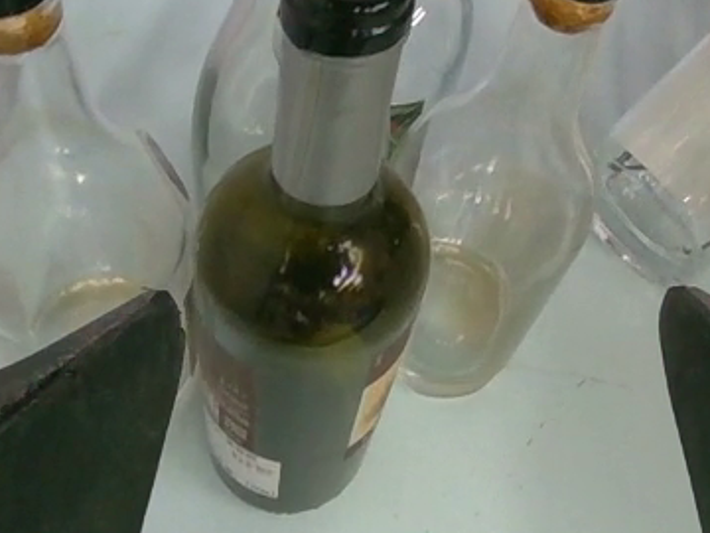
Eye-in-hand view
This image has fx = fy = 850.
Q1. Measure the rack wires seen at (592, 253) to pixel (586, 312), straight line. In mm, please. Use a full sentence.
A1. This photo doesn't show any rack wires.

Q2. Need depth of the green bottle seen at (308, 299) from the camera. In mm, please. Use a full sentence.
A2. The image puts the green bottle seen at (308, 299) at a depth of 244 mm.

